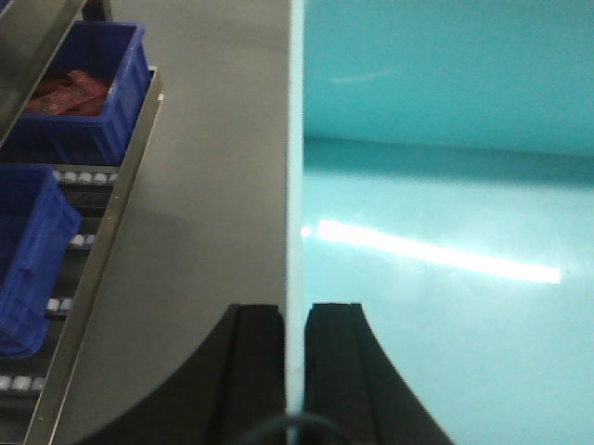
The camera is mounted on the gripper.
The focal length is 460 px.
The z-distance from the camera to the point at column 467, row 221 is 0.234 metres.
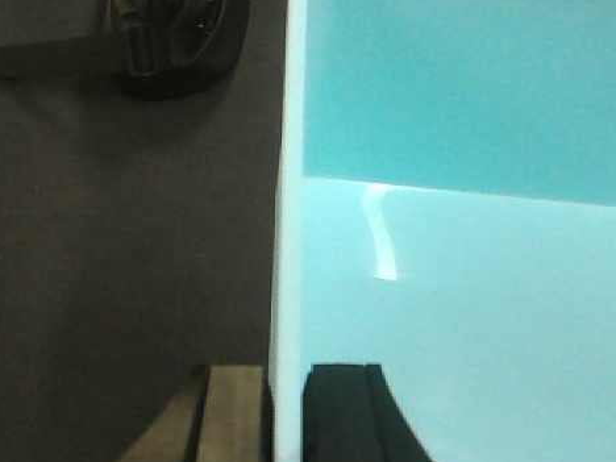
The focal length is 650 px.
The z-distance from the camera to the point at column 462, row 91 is 0.210 metres.
